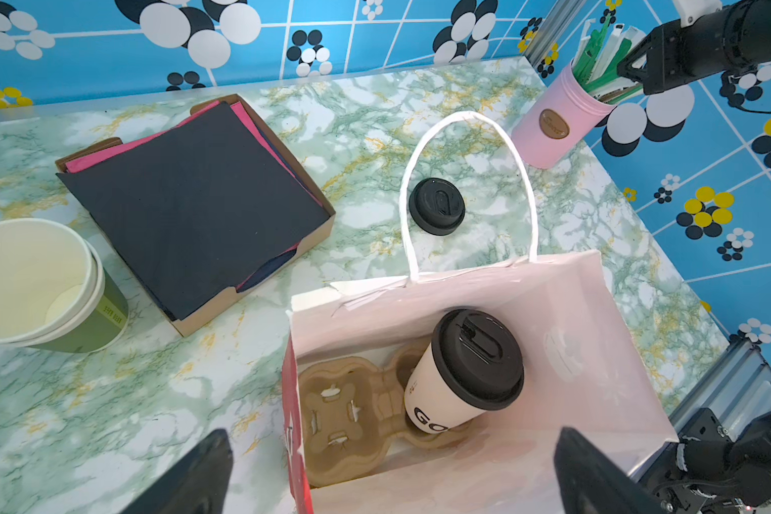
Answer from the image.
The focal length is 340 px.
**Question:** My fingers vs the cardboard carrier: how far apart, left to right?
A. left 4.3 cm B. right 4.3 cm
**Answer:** A.

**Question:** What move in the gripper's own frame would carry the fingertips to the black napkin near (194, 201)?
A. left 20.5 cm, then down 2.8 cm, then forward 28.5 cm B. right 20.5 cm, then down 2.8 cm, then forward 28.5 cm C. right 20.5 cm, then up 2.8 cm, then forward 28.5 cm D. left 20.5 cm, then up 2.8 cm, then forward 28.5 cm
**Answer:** A.

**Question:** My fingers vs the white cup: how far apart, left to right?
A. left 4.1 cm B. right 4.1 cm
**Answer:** B.

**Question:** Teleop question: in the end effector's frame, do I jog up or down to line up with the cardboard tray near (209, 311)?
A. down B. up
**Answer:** A.

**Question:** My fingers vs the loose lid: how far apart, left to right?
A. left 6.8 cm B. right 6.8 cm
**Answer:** B.

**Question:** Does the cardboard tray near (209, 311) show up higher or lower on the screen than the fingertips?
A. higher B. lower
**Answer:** A.

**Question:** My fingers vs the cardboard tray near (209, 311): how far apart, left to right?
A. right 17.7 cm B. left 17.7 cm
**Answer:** B.

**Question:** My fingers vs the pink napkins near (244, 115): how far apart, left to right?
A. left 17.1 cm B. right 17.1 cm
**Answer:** A.

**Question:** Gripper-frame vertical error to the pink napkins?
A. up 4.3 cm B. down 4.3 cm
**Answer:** A.

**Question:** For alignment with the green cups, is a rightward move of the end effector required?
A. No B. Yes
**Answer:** A.

